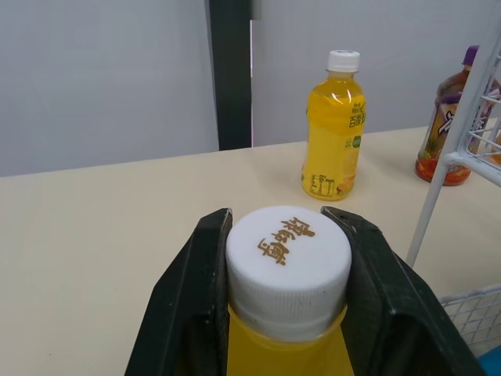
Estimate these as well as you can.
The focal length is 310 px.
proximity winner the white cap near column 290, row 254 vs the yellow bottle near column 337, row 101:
the white cap
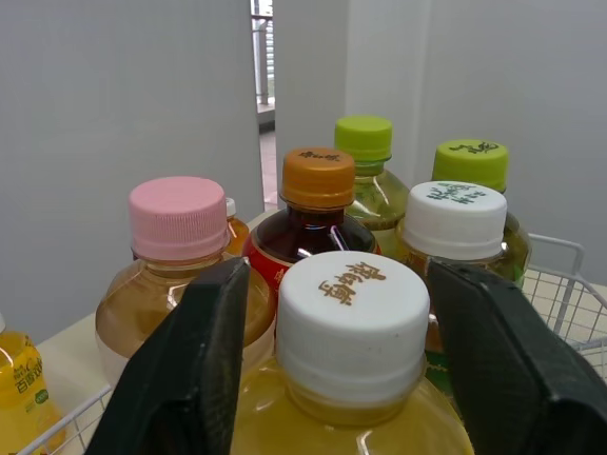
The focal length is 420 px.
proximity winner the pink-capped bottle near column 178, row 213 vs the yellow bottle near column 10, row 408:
the pink-capped bottle
